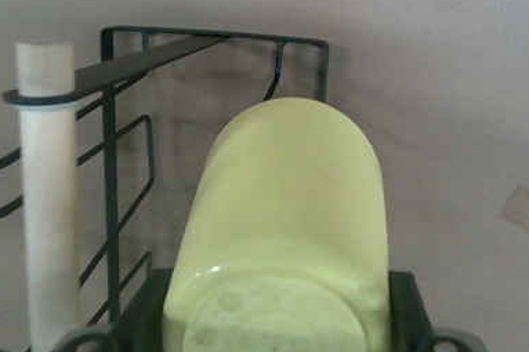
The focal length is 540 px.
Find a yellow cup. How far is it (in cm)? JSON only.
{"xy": [276, 304], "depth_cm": 12.6}
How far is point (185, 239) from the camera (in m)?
0.148
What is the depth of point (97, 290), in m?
0.352
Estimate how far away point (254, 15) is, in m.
0.303
